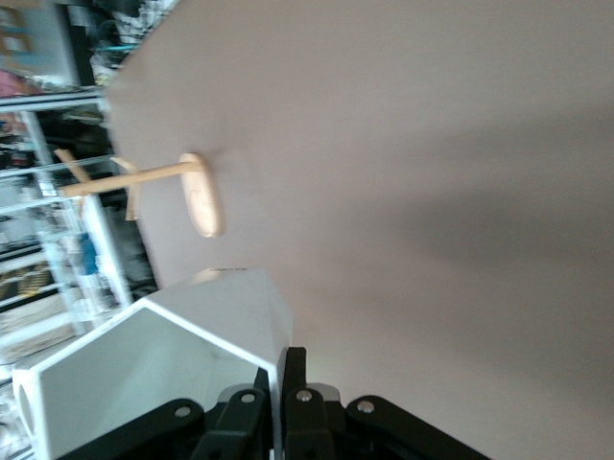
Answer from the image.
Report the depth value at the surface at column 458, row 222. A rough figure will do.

42 cm

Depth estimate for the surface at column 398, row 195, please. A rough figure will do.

47 cm

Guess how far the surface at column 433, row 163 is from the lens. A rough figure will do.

42 cm

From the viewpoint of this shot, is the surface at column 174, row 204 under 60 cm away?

no

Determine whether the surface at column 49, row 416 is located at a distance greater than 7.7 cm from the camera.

yes

